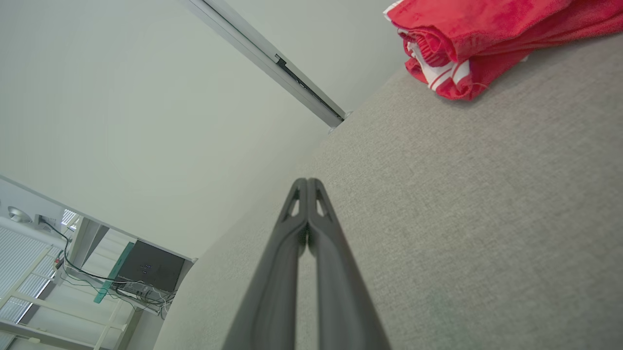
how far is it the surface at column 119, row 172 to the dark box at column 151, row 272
approximately 153.8 cm
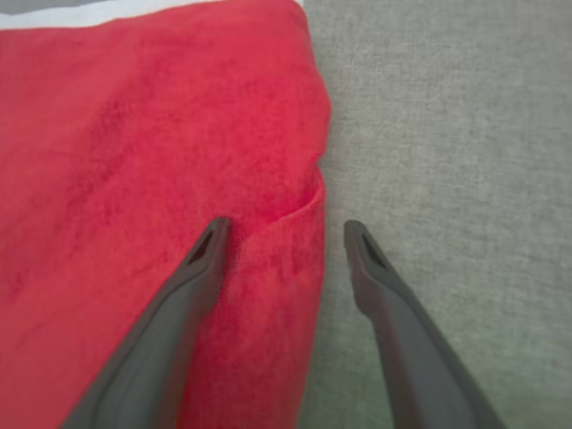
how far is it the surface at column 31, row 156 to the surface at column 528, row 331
approximately 17.9 cm
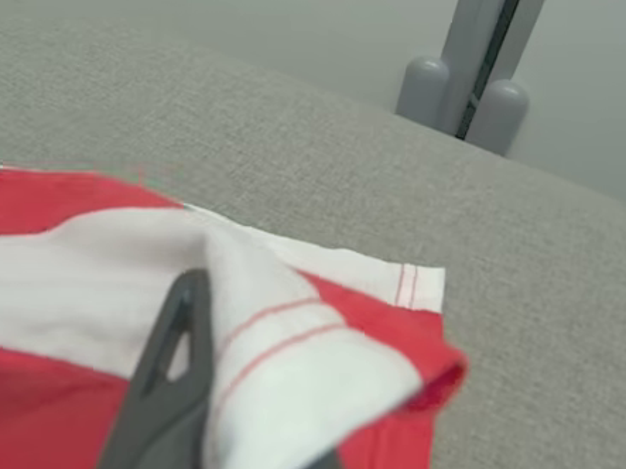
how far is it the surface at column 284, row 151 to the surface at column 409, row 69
approximately 34.9 cm
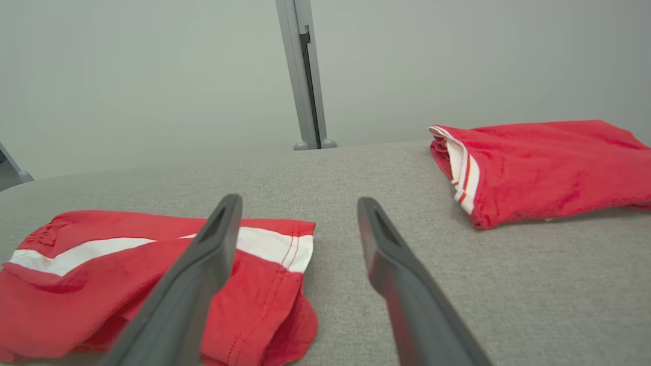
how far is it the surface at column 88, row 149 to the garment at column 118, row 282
approximately 86.5 cm
